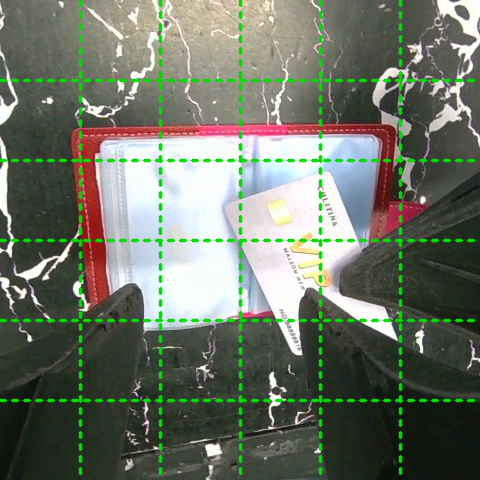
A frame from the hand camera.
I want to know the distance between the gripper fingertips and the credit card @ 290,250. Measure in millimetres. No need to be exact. 63mm.
